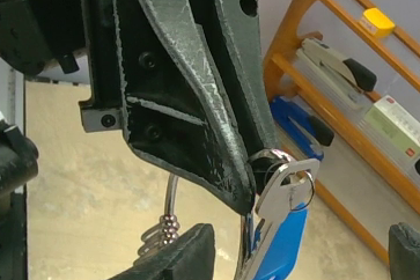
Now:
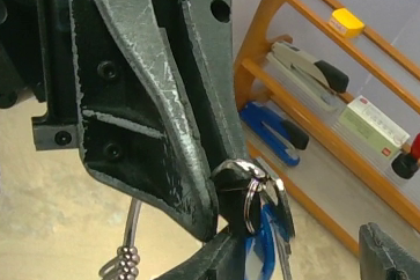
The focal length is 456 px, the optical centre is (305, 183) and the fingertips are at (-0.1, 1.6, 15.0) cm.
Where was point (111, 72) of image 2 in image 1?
[151, 62]
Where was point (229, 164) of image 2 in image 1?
[266, 153]
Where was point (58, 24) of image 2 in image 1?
[103, 20]
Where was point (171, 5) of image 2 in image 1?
[204, 0]
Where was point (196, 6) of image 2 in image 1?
[227, 2]
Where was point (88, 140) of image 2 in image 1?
[132, 123]
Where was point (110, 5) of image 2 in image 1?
[153, 6]
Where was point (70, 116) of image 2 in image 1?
[112, 100]
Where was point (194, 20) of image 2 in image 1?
[227, 16]
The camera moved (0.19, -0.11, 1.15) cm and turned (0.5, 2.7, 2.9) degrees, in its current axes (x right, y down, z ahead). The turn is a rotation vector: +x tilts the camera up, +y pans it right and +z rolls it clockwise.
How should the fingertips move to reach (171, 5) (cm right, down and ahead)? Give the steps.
In image 1: (204, 0)
Lens distortion: small
Without the rotation = (204, 0) rotated by (-0.5, -2.7, -2.9) degrees = (172, 8)
Shift in y = 8 - 5 = 3 px, too small to triangulate
Depth by eye ≈ 15.9 cm
Right of the camera = (x - centre x) × depth / focal length = (171 - 305) × 15.9 / 456 = -4.7 cm
Down from the camera = (y - centre y) × depth / focal length = (5 - 183) × 15.9 / 456 = -6.2 cm
From the fingertips = (right, down, depth) - fingertips = (-4.7, -6.2, 15.9) - (-0.1, 1.6, 15.0) = (-4.6, -7.8, 0.9) cm
Is that point where the fingertips would close? no
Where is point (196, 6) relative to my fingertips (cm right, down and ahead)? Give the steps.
In image 1: (227, 2)
Lens distortion: small
Without the rotation = (227, 2) rotated by (-0.5, -2.7, -2.9) degrees = (196, 10)
Shift in y = 10 - 6 = 4 px, too small to triangulate
Depth by eye ≈ 15.5 cm
Right of the camera = (x - centre x) × depth / focal length = (196 - 305) × 15.5 / 456 = -3.7 cm
Down from the camera = (y - centre y) × depth / focal length = (6 - 183) × 15.5 / 456 = -6.0 cm
From the fingertips = (right, down, depth) - fingertips = (-3.7, -6.0, 15.5) - (-0.1, 1.6, 15.0) = (-3.6, -7.6, 0.5) cm
Is that point where the fingertips would close? no
